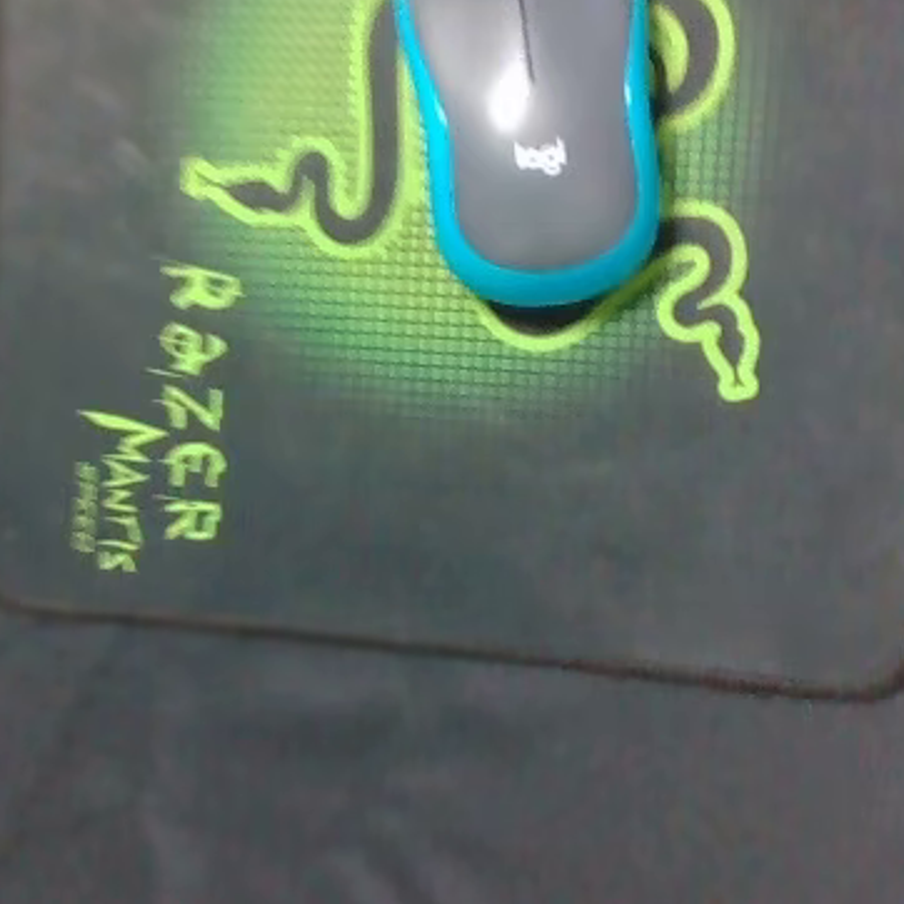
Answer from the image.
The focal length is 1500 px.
Sideways move to line up with the mouse at (528, 103), please.
4.2 cm to the right
Distance from the jaw tips to the mouse at (528, 103) along the approach axis?
25.1 cm
